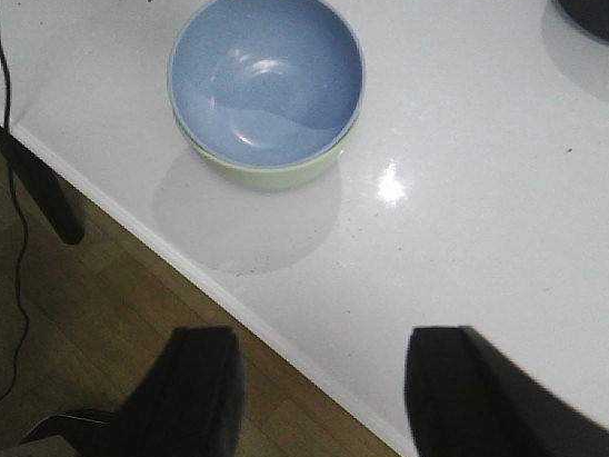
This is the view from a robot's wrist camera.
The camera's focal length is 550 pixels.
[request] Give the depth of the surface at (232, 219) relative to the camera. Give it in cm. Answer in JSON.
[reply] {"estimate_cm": 40.7}
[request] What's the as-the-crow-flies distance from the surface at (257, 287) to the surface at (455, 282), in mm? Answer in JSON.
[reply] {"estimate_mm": 139}
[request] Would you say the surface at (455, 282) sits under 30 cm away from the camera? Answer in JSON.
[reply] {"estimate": false}
